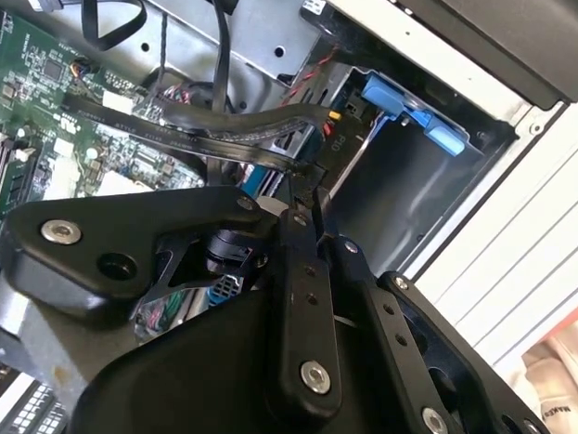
How far back from the lens is the spot at (70, 229)?
Answer: around 0.072 meters
I'd like the distance from the camera to the spot at (256, 348).
Answer: around 0.074 meters
Determine the distance from the spot at (559, 11) to the spot at (162, 97).
Answer: around 0.235 meters
I'd like the distance from the camera to the spot at (559, 11).
Answer: around 0.120 meters
For this photo, is the spot at (457, 282) or the spot at (162, 97) closer to the camera?
Answer: the spot at (162, 97)
The spot at (389, 174) or the spot at (425, 171), farther from camera?
Answer: the spot at (389, 174)
dist the spot at (425, 171) to the spot at (457, 282)?
Answer: around 0.214 meters
